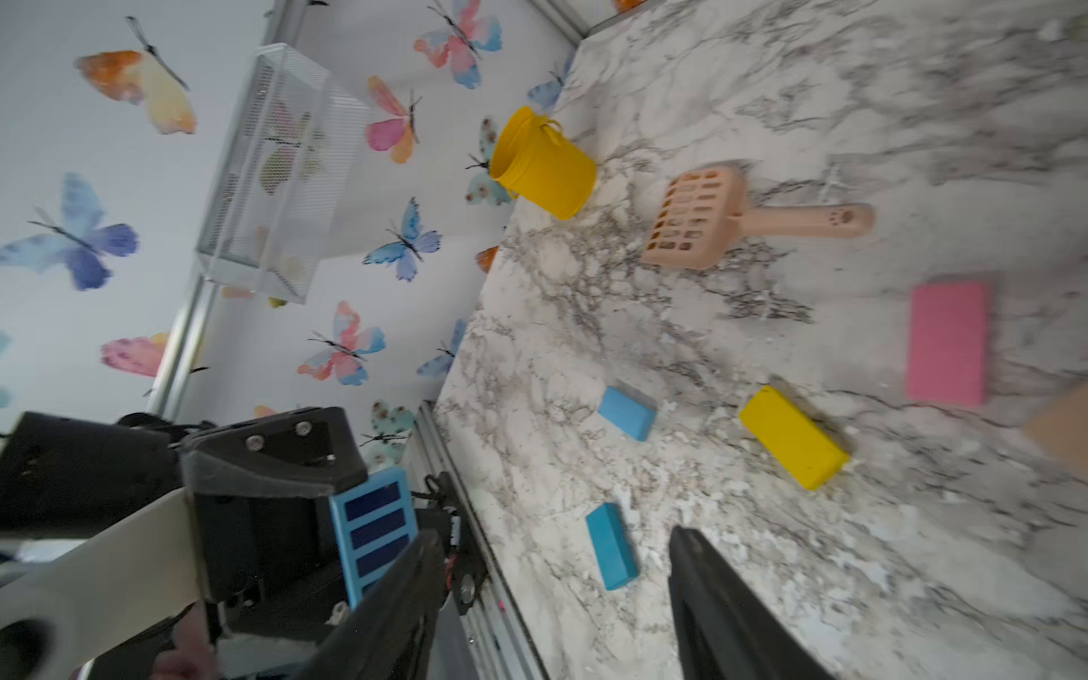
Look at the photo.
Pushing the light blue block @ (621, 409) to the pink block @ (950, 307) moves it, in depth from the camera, closer
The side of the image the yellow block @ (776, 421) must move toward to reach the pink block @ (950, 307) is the right.
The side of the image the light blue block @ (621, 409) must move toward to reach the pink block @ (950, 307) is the right.
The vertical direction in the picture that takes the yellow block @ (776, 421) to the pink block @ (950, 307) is up.
